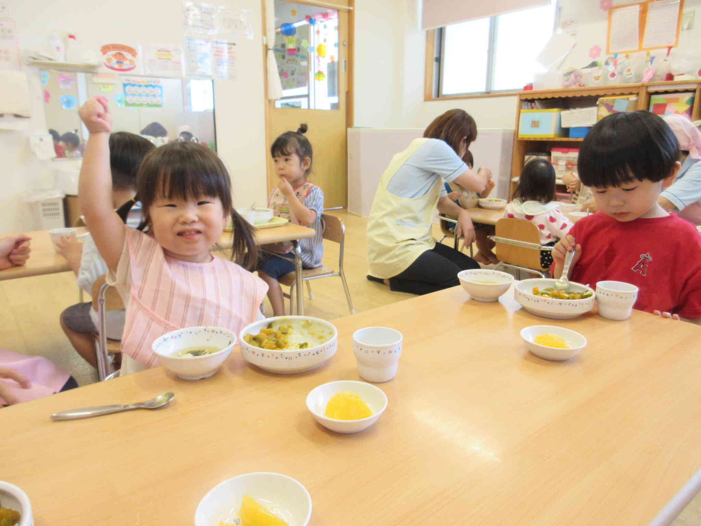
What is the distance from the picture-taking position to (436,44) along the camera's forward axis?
6.32 m

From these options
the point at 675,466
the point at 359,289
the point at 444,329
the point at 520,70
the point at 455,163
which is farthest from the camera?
the point at 520,70

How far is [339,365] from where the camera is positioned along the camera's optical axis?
0.86m

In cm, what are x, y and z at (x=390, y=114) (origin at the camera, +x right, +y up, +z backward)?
(55, 204, -654)

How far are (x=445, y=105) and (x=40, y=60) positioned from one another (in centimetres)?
438

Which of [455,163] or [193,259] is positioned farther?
[455,163]

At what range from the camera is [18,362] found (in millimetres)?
1225

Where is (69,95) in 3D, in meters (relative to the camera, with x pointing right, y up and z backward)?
(-2.43, 1.45, -4.12)

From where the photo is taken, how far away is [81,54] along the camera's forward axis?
4.06 meters

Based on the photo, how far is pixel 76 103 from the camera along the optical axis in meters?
4.19

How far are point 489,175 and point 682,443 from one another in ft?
7.98

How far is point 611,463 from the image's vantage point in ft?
1.96

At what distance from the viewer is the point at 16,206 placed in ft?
13.3

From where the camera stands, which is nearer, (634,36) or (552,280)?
(552,280)

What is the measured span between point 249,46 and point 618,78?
11.8 ft

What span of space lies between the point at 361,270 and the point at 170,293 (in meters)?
2.78

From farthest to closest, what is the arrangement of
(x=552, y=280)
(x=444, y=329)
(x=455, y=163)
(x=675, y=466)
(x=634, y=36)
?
1. (x=634, y=36)
2. (x=455, y=163)
3. (x=552, y=280)
4. (x=444, y=329)
5. (x=675, y=466)

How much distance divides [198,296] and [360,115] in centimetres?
551

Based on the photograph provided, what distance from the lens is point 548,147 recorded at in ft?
16.2

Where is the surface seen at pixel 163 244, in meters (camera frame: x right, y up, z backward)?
(-0.43, 0.04, -1.09)

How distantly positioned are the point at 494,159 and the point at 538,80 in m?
0.82

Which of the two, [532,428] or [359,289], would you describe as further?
[359,289]

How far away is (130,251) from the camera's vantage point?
1077mm
